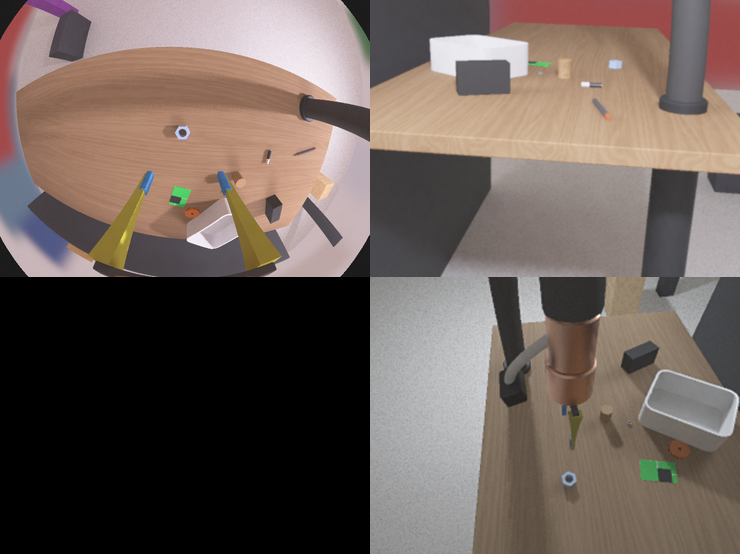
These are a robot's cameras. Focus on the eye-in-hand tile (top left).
(1) Straight-line distance, the pencil near <305, 151> to the bin near <215, 231>?
Options: 6.8 centimeters | 13.1 centimeters | 25.1 centimeters | 48.2 centimeters
Solution: 48.2 centimeters
(2) Work out how far the battery near <268, 157> is from the block near <273, 208>.
Options: 19.9 centimeters | 38.7 centimeters | 146.8 centimeters | 75.4 centimeters
Solution: 19.9 centimeters
(3) Checking: how far is the nut near <181, 136> from the card near <179, 196>?
Options: 20.6 centimeters | 40.5 centimeters
Solution: 20.6 centimeters
(4) Could you estimate how far the bin near <215, 231> is from the camera?
Options: 81.3 centimeters | 24.6 centimeters | 44.7 centimeters | 13.5 centimeters
Solution: 44.7 centimeters
(5) Which has the larger distance to the camera, the cylinder near <239, 179> or the gear near <192, 212>?
Options: the cylinder | the gear
Solution: the gear
(6) Report the point-to-point distance between the gear near <192, 212> and the cylinder near <239, 179>.
Options: 177.8 centimeters | 42.3 centimeters | 20.6 centimeters | 86.7 centimeters
Solution: 20.6 centimeters
(7) Tell me how far into the scene the pencil near <305, 151> sits, measured from the camera.
Options: 32.9 centimeters | 59.4 centimeters | 107.3 centimeters
Solution: 32.9 centimeters
(8) Distance of the nut near <181, 136> from the lens?
Options: 58.9 centimeters | 32.5 centimeters
Solution: 32.5 centimeters
